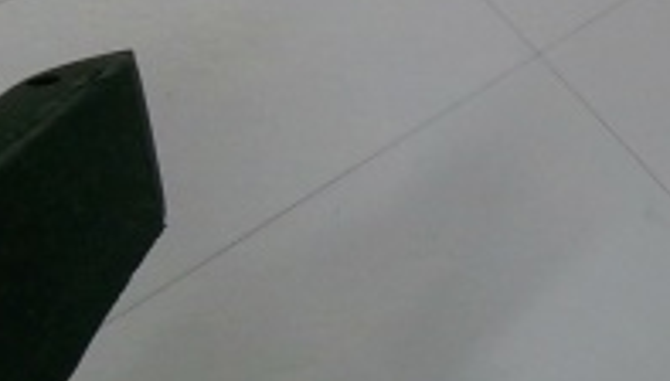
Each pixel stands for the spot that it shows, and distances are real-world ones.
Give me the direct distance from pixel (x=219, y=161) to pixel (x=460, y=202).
Roughly 62 millimeters
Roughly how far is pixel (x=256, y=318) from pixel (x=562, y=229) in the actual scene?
Roughly 80 millimeters
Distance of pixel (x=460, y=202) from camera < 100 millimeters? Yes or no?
No
